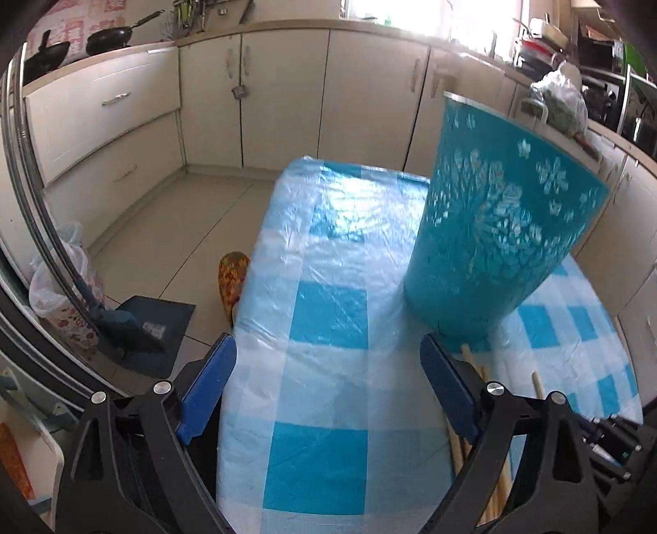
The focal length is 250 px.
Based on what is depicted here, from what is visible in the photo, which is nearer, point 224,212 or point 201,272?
point 201,272

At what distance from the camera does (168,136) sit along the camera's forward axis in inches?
36.36

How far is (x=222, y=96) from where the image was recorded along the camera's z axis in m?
0.852

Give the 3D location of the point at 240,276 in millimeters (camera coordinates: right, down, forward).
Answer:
(-209, 21, 587)

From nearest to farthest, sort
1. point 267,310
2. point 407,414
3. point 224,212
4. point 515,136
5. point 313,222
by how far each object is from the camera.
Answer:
1. point 515,136
2. point 407,414
3. point 267,310
4. point 313,222
5. point 224,212

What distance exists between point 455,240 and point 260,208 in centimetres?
96.5

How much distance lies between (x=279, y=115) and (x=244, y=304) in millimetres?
986

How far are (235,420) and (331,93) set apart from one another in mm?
1018

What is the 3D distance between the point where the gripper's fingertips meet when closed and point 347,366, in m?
0.040

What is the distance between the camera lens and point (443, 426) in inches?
4.97

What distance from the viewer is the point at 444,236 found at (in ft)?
0.469

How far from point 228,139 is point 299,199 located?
994 mm

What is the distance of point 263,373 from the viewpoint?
144 millimetres

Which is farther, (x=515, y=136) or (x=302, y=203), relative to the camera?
(x=302, y=203)

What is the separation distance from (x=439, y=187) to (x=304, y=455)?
6.85 inches

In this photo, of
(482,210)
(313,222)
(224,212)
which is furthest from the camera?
(224,212)

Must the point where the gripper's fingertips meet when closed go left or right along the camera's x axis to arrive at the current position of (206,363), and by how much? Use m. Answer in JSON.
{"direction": "left", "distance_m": 0.047}

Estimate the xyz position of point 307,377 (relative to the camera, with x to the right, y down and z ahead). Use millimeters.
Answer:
(-12, 68, 146)

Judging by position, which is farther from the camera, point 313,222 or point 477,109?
point 313,222

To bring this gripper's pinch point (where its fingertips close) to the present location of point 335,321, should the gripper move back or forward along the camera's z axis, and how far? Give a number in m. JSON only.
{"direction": "forward", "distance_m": 0.048}

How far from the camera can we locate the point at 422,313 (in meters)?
0.186

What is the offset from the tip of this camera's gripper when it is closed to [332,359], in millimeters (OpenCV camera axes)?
(4, 25, 27)

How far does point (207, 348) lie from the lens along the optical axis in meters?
0.568

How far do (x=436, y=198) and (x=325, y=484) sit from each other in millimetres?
180

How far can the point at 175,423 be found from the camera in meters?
0.057

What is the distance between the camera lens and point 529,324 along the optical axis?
0.189 meters

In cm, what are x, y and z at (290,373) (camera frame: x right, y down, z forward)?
(-2.2, 6.6, 14.7)
